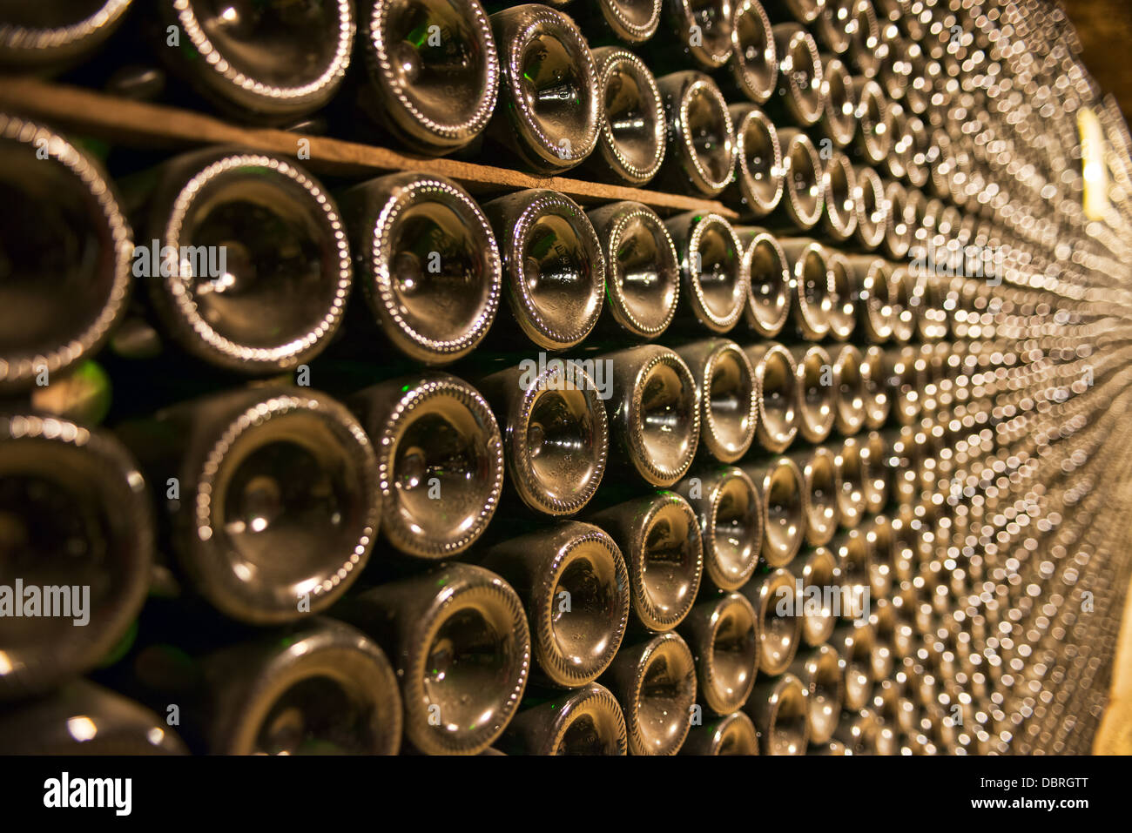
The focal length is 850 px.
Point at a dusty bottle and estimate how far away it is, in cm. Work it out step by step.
Pixel: (279, 692)
Endpoints: (131, 682), (400, 701)
Size in pixels = √((400 - 131)² + (701 - 682)²) = 270 px
Real size ≈ 10.4 cm
Depth = focal length · real size / size in pixels = 850 · 10.4 / 270 = 32.7 cm
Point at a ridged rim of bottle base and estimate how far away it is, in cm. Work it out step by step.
Pixel: (211, 489)
Endpoints: (236, 618), (321, 394)
Size in pixels = √((321 - 236)² + (618 - 394)²) = 240 px
Real size ≈ 8.9 cm
Depth = focal length · real size / size in pixels = 850 · 8.9 / 240 = 31.5 cm
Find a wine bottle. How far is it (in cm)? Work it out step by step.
Pixel: (263, 498)
Endpoints: (174, 406), (349, 584)
Size in pixels = √((349 - 174)² + (584 - 406)²) = 250 px
Real size ≈ 9.5 cm
Depth = focal length · real size / size in pixels = 850 · 9.5 / 250 = 32.3 cm
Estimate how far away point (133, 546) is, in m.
0.281
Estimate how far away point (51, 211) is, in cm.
28.1
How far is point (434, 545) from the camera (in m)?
0.382
